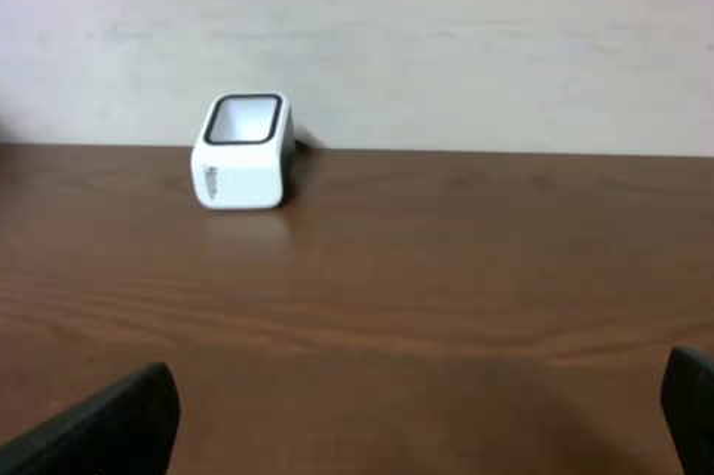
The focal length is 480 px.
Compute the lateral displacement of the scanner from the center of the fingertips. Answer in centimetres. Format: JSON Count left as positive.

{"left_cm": 16.2}

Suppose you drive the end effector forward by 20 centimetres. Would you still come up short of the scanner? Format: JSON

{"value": true}

